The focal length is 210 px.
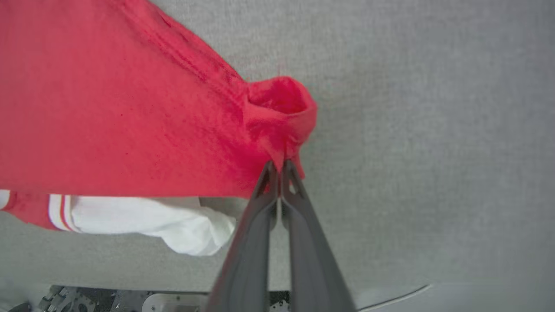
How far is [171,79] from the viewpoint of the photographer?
164 millimetres

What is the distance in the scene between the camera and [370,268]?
16.0cm

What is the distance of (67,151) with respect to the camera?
6.86 inches

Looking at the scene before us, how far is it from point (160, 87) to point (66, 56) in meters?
0.088

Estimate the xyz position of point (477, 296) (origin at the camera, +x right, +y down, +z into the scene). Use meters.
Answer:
(0.158, 0.112, 0.158)

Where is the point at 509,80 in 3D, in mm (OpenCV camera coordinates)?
(160, -51, 138)

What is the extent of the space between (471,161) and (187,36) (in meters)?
0.224

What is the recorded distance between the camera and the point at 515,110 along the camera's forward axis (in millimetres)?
139

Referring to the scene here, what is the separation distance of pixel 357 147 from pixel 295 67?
71 mm

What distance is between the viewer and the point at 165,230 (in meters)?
0.154

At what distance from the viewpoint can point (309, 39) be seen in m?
0.147

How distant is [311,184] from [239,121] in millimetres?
70

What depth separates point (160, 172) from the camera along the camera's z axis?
0.547ft

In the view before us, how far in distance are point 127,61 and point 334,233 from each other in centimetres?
20.9

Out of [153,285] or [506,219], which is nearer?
[506,219]

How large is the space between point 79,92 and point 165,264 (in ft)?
0.533

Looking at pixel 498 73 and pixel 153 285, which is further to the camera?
pixel 153 285

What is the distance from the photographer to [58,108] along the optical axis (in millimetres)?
174

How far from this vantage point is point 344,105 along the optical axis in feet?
0.488

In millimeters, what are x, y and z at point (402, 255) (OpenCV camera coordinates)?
(94, 76, 157)
